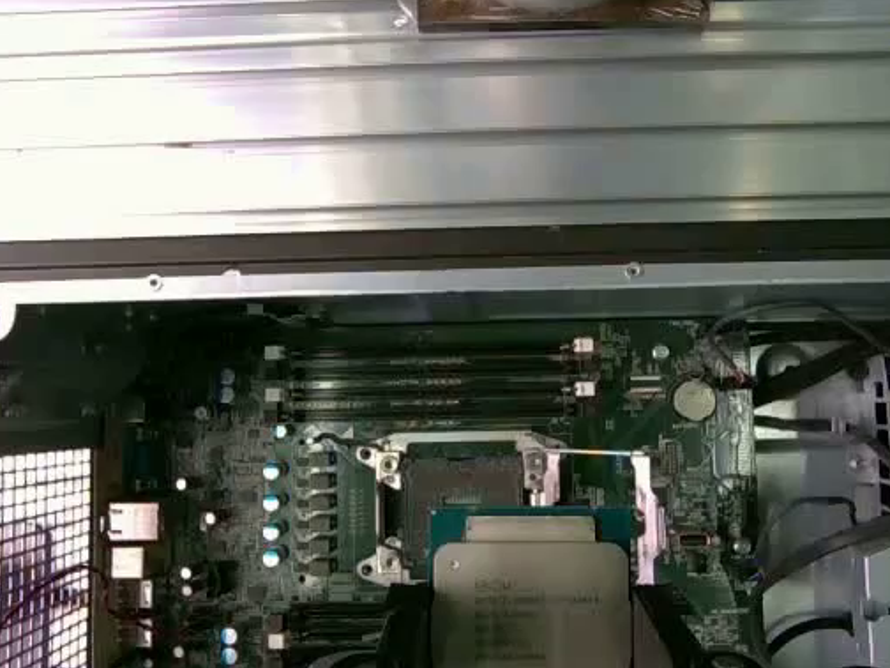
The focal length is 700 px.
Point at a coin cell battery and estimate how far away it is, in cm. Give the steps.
Location: (691, 398)
Opposite edges: (679, 385), (711, 416)
Size in pixels = sqrt((711 - 679)^2 + (416 - 385)^2) = 45 px
Physical size: about 2.1 cm
Depth = focal length * physical size / size in pixels = 700 * 2.1 / 45 = 32.7 cm
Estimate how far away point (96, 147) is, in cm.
38.7
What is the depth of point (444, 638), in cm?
15.0
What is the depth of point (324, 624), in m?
0.333
